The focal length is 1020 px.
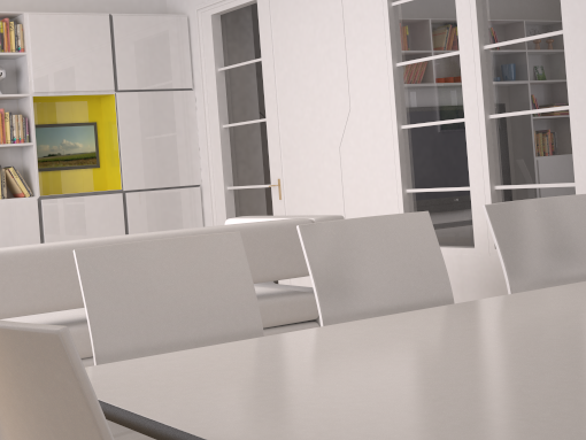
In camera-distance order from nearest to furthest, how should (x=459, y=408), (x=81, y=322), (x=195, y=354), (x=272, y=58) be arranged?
1. (x=459, y=408)
2. (x=195, y=354)
3. (x=81, y=322)
4. (x=272, y=58)

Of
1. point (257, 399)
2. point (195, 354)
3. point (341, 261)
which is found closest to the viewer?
point (257, 399)

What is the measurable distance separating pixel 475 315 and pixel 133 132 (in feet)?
20.7

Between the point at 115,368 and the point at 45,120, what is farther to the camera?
the point at 45,120

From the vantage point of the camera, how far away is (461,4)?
239 inches

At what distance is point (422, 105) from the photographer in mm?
6484

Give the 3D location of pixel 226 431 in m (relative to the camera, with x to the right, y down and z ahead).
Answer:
(-0.09, 0.29, 1.44)

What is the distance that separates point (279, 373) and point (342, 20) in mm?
5418

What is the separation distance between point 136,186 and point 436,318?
6261 mm

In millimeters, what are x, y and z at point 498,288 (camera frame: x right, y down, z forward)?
(1176, 393, 6054)

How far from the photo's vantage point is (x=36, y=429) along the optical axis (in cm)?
124

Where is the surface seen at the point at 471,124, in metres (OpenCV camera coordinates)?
(1.04, -0.56, 6.09)

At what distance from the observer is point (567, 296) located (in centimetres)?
255

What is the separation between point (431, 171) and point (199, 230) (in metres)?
2.50

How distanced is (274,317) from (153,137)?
4194 mm

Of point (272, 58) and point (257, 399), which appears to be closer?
point (257, 399)

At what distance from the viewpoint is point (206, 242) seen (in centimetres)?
265

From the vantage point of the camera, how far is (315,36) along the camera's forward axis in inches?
285

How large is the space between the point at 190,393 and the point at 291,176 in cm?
597

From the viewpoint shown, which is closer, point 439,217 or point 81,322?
point 81,322

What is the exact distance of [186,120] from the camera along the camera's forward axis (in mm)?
8638

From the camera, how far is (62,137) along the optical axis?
27.2 ft

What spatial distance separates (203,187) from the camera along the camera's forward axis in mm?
8704
